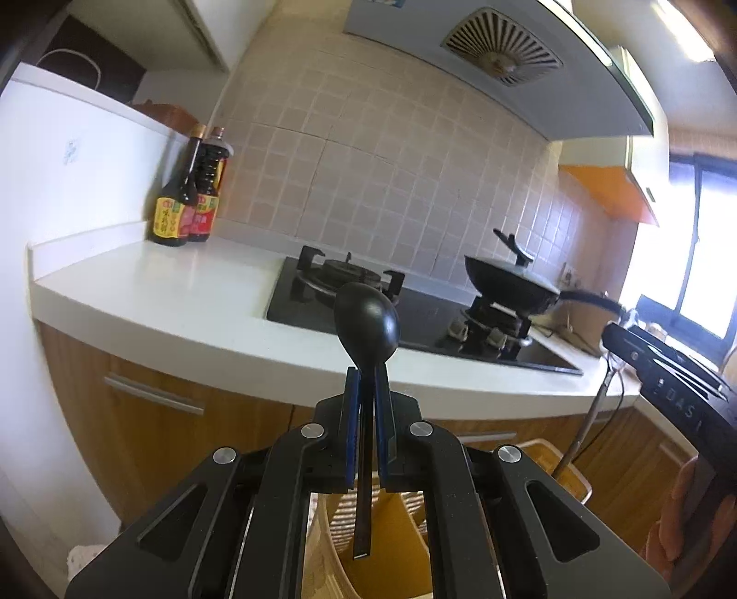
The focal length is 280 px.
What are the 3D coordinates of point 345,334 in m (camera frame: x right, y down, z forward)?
(-0.010, 0.013, 0.125)

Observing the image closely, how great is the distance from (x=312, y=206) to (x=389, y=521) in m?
0.78

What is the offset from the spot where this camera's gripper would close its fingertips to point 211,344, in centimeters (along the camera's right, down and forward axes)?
(-15.0, 0.2, 11.0)

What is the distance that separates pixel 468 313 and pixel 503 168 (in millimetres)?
578

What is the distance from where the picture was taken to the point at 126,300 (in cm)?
23.8

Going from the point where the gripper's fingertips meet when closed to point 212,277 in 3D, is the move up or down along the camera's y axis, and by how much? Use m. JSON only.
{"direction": "up", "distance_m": 0.080}

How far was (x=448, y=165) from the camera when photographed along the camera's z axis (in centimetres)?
81.0

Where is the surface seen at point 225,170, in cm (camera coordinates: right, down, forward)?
(-40.9, -38.8, 67.4)

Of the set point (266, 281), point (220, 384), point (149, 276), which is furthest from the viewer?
point (266, 281)

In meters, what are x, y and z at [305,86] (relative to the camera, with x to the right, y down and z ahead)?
(-0.186, -0.641, 0.635)

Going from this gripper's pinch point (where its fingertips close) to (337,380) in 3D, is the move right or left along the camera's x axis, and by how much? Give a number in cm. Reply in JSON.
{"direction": "left", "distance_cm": 3.1}

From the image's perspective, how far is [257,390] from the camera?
0.27 m

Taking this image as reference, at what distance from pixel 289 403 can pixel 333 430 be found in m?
0.24

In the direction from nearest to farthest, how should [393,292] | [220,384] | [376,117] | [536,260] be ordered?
1. [220,384]
2. [393,292]
3. [376,117]
4. [536,260]

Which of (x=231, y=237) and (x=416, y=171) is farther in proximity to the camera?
(x=416, y=171)

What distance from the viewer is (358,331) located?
0.12 metres

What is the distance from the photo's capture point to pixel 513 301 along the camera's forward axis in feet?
2.04

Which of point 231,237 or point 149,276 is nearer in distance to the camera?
point 149,276

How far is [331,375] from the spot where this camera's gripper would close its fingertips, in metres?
0.15

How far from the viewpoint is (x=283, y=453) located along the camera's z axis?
0.214 feet

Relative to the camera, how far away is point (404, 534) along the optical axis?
0.12 meters

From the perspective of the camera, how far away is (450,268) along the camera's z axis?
0.93 metres

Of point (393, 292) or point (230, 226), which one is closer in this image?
point (393, 292)

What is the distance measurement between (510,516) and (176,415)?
353mm

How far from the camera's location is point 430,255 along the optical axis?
90.2cm

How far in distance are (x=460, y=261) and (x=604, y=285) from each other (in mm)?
901

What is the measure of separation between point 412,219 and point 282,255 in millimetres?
408
